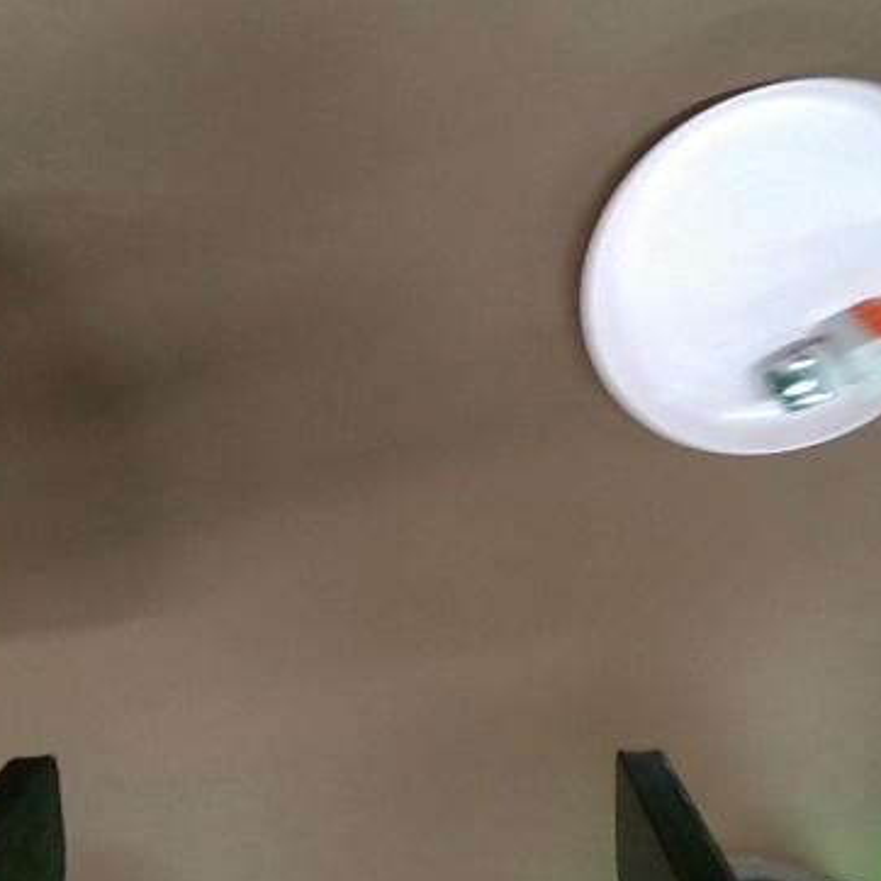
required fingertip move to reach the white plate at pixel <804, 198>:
Right by 0.200m, then up by 0.134m, then forward by 0.288m.
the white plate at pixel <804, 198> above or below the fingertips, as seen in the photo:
Above.
